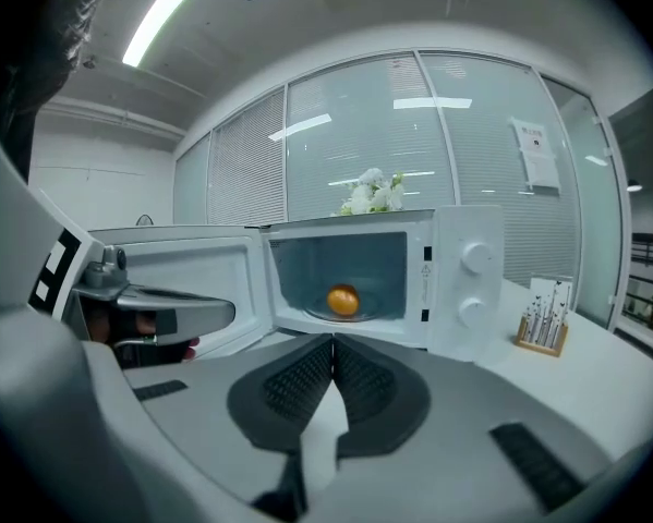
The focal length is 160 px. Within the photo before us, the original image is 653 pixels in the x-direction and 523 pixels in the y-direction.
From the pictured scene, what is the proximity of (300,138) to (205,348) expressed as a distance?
4.207ft

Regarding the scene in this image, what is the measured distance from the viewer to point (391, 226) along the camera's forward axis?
9.65 inches

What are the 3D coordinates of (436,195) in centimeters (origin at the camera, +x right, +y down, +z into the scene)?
(59.8, -35.5, 74.9)

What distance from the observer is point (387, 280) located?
0.520m

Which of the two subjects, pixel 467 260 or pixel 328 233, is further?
pixel 328 233

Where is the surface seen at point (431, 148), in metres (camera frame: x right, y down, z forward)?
(0.588, -0.633, 0.709)

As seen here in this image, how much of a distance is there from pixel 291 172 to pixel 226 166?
0.852 metres

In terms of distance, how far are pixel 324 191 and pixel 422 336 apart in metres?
0.957

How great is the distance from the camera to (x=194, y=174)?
1596 mm

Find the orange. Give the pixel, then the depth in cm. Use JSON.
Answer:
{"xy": [342, 300], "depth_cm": 32.9}

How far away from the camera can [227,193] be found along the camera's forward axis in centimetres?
136.5

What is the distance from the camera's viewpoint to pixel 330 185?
0.966m

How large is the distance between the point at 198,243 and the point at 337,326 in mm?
289

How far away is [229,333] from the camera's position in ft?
0.910

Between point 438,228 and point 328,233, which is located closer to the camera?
point 438,228

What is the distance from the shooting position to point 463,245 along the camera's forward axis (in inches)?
6.99

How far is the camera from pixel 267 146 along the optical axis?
1.121 m

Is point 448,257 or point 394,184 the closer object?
point 448,257
